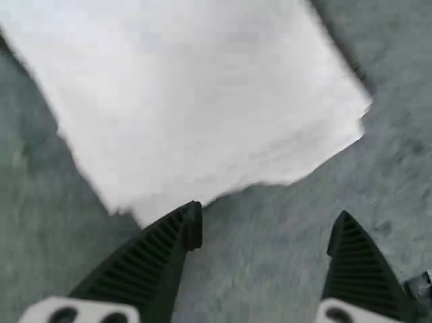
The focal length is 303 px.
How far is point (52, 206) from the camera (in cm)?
21.3
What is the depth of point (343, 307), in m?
0.070
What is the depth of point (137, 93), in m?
0.214
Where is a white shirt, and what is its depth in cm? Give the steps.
Pixel: (196, 94)
Edges: (52, 113), (365, 113)
Size in the image = 365 − 52 = 313 px
Actual size ≈ 22.9 cm
Depth = focal length × actual size ÷ size in the image = 303 × 22.9 ÷ 313 = 22.2 cm
